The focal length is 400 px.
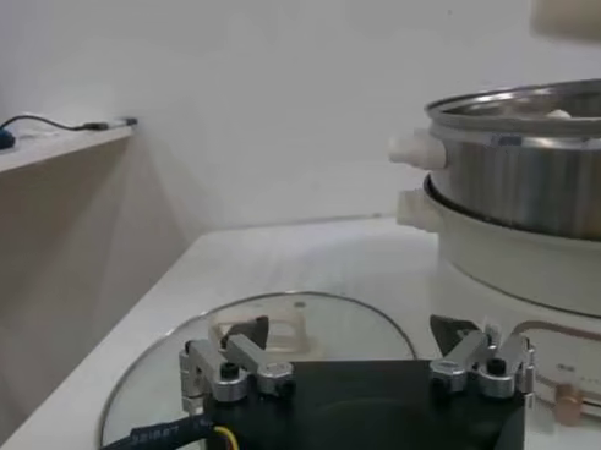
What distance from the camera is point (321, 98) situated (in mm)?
672

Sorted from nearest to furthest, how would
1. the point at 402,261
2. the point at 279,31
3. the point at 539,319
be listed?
the point at 539,319, the point at 402,261, the point at 279,31

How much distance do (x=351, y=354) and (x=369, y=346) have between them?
19mm

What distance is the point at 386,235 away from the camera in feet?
2.126

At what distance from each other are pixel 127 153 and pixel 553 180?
2.293ft

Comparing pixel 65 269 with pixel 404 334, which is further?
pixel 65 269

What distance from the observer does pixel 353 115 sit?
2.212 ft

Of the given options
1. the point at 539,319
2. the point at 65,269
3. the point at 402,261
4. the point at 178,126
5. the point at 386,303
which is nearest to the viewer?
the point at 539,319

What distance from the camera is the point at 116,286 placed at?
2.753 ft

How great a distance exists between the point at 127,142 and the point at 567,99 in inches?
26.73

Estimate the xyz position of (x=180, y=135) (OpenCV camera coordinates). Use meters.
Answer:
(-0.209, -0.158, 0.724)

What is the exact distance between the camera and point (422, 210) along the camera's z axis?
357 mm

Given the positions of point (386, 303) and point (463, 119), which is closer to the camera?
point (463, 119)

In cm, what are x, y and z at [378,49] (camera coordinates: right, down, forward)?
(12.5, -27.8, 63.1)

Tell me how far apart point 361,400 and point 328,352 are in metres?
0.259

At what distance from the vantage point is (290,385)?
0.501 feet

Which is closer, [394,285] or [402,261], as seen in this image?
[394,285]

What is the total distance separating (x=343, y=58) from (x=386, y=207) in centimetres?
26.3

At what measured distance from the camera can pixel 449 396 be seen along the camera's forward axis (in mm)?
140

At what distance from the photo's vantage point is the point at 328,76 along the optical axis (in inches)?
25.88

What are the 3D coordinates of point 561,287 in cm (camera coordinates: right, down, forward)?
(17.3, 4.2, 25.2)

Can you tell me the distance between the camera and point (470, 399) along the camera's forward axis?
0.453 ft

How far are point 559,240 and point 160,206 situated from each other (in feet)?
2.238
